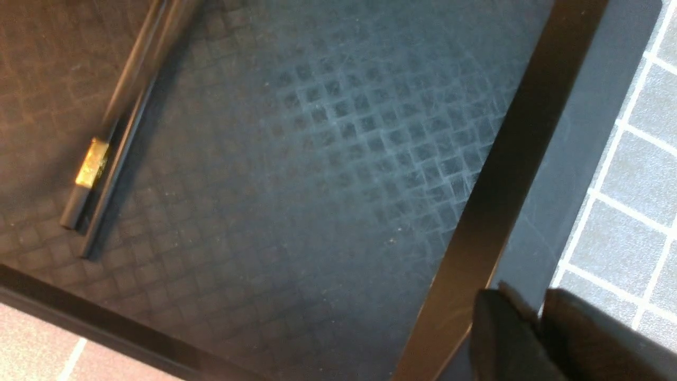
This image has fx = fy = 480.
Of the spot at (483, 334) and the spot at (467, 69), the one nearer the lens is the spot at (483, 334).
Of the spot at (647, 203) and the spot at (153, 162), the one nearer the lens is the spot at (153, 162).
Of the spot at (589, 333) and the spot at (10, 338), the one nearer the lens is the spot at (589, 333).
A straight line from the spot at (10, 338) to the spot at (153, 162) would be 3.9 in long.
